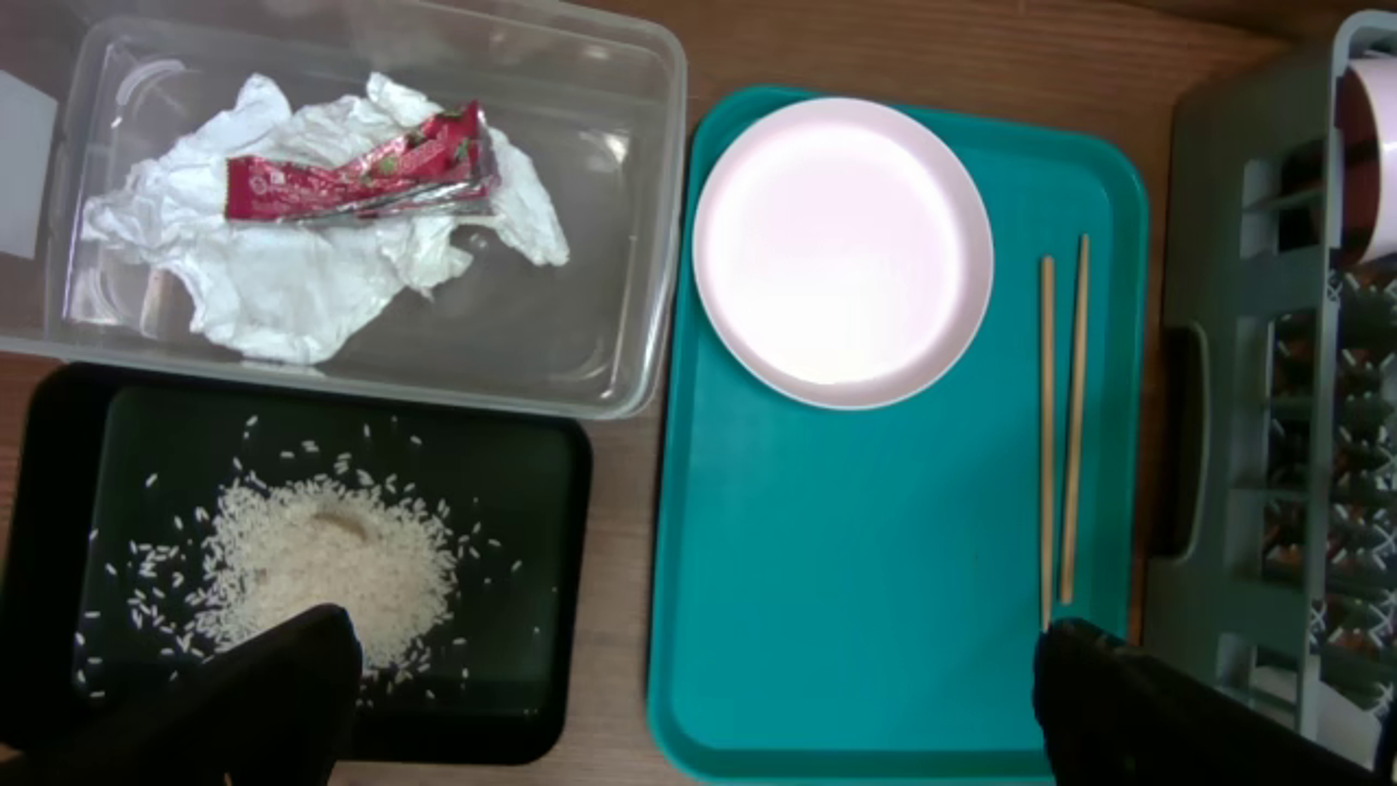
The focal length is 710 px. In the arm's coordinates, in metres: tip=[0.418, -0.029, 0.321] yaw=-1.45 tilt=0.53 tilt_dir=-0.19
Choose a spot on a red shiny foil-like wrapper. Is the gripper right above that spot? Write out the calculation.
Red shiny foil-like wrapper: at (428, 171)
Where the gripper would land: (600, 477)
Gap right in the image ≈ -0.091 m
Gap up in the image ≈ 0.159 m
Image right, in the arm's axes = (cos(yaw), sin(yaw)) = (cos(-1.45), sin(-1.45)) = (0.121, -0.993)
Image up, in the arm's axes = (-sin(yaw), cos(yaw)) = (0.993, 0.121)
Move = gap right × image right + gap up × image up = -0.091 × (0.121, -0.993) + 0.159 × (0.993, 0.121) = (0.147, 0.110) m
Target = tip + move = (0.418, -0.029) + (0.147, 0.110) = (0.565, 0.081) m
Length of the move = √(0.147² + 0.110²) = 0.184 m
Lined up (within 0.02 m)? 0.184 ≥ 0.02, so no
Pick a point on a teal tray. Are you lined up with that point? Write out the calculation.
Teal tray: at (845, 629)
Where the gripper would land: (600, 477)
Gap right in the image ≈ 0.151 m
Gap up in the image ≈ -0.094 m
Image right, in the arm's axes = (cos(yaw), sin(yaw)) = (cos(-1.45), sin(-1.45)) = (0.121, -0.993)
Image up, in the arm's axes = (-sin(yaw), cos(yaw)) = (0.993, 0.121)
Move = gap right × image right + gap up × image up = 0.151 × (0.121, -0.993) + (-0.094) × (0.993, 0.121) = (-0.075, -0.161) m
Target = tip + move = (0.418, -0.029) + (-0.075, -0.161) = (0.343, -0.190) m
Length of the move = √((-0.075)² + (-0.161)²) = 0.178 m
Lined up (within 0.02 m)? 0.178 ≥ 0.02, so no
